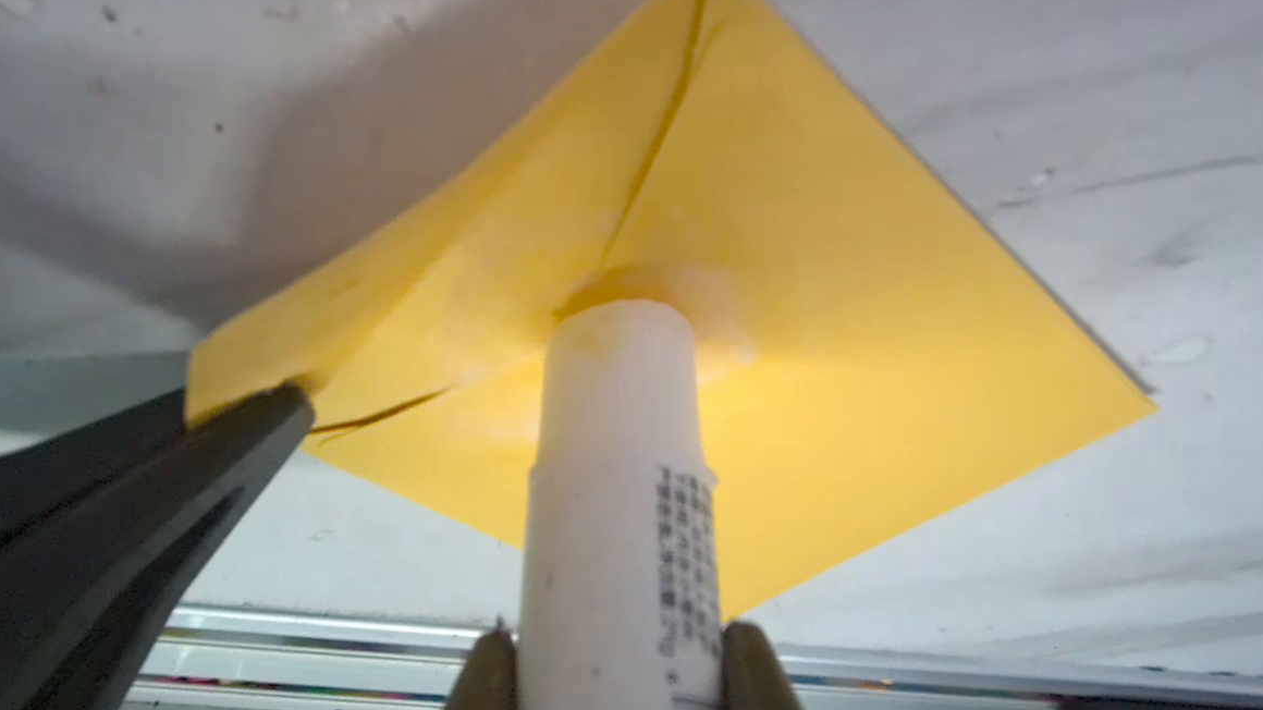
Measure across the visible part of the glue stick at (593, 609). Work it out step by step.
Real span ~ 2.3 cm
Edges: (520, 609), (720, 609)
Span in the image = 720 - 520 = 200 px
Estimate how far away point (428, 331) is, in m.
0.118
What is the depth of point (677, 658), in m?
0.080
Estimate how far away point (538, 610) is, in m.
0.085
